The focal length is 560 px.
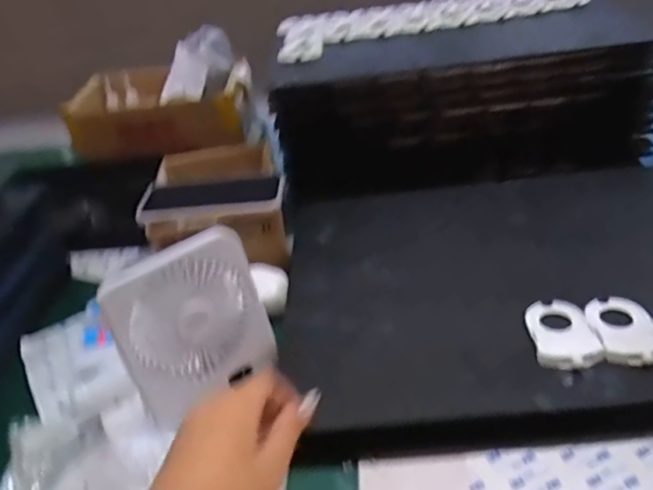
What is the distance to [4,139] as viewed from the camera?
1248 mm

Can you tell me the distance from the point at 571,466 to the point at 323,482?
0.202 m

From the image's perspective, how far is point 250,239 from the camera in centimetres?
64.6

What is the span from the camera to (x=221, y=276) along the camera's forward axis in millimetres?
507

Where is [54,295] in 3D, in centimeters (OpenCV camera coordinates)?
(-34.5, 6.3, 72.6)

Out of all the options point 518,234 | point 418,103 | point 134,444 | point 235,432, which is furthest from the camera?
point 418,103

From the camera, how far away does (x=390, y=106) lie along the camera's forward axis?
0.714m

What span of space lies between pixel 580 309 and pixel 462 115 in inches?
11.42

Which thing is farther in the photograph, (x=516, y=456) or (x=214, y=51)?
(x=214, y=51)

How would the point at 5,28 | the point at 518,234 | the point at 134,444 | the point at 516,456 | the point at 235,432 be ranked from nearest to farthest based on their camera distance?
the point at 235,432 < the point at 516,456 < the point at 134,444 < the point at 518,234 < the point at 5,28

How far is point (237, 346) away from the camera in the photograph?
20.96 inches

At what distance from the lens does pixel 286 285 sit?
0.630 meters

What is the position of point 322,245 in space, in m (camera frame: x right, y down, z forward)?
(-0.005, 0.000, 0.661)

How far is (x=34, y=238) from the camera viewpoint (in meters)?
0.722

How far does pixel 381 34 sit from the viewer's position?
0.805 metres

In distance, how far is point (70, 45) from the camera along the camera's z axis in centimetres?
125.7

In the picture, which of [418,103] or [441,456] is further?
[418,103]

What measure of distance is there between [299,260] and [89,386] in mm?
252

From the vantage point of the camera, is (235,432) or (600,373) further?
(600,373)

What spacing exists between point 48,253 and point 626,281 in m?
0.682

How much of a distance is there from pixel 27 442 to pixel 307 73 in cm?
52.3

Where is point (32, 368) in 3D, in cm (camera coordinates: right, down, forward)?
(-31.5, 13.2, 61.5)

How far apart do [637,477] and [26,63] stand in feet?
4.208
